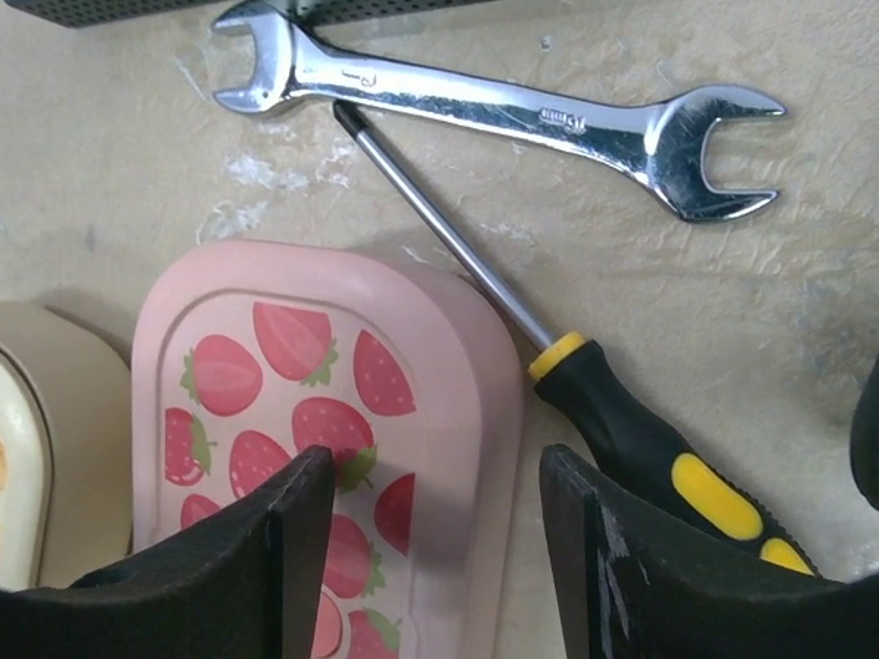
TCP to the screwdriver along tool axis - 5 mm
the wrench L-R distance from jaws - right: 51 mm
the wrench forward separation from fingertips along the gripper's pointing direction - 66 mm
